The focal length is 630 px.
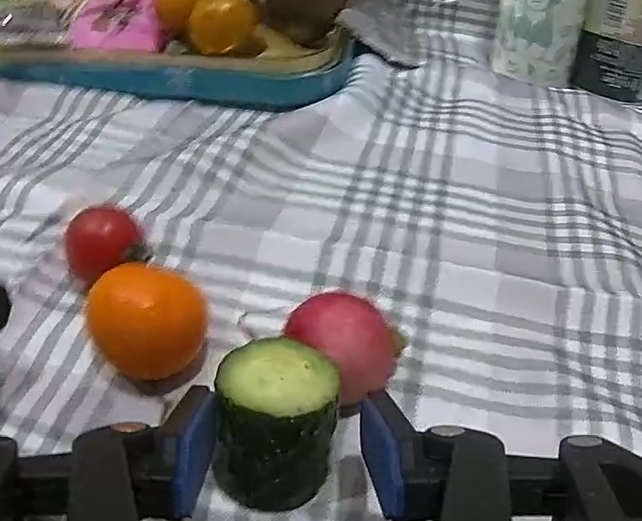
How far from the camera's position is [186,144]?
1.054 feet

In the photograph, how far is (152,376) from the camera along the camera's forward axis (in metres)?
0.20

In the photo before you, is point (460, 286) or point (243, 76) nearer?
point (460, 286)

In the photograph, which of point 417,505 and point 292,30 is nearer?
point 417,505

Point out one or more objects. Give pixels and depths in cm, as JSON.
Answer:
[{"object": "upright cucumber stub", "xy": [276, 422], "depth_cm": 13.3}]

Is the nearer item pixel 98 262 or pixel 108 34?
pixel 98 262

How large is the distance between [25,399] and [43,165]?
0.493 ft

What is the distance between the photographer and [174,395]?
0.20 meters

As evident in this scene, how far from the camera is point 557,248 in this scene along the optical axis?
276mm

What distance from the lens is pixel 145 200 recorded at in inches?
10.94

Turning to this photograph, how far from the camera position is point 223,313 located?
0.23 meters

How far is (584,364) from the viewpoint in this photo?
22.2 centimetres

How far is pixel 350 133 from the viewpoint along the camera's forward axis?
0.34 meters

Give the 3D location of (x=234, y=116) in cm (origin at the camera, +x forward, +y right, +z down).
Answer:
(34.8, -4.9, -8.2)

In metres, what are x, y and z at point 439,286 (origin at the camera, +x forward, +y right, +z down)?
(0.246, 0.047, 0.010)

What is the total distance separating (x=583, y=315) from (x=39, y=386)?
20.9 cm

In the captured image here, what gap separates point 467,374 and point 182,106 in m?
0.23

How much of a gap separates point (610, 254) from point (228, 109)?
0.725 ft
